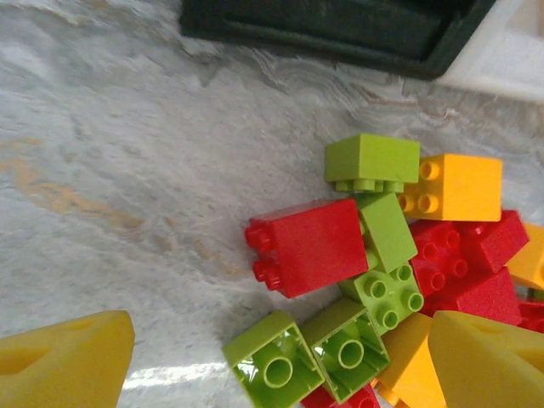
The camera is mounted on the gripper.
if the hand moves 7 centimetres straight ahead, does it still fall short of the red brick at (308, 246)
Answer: no
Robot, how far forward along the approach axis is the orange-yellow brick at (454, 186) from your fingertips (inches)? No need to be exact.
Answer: About 3 inches along the axis.
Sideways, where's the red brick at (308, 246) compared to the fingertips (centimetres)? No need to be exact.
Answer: 1 centimetre right, more or less.
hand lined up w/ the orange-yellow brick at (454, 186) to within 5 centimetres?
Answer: no
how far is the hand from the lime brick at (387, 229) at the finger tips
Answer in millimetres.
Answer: My estimate: 74 millimetres.
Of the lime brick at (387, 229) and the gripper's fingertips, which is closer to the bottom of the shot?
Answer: The gripper's fingertips are nearer the bottom of the shot than the lime brick at (387, 229).
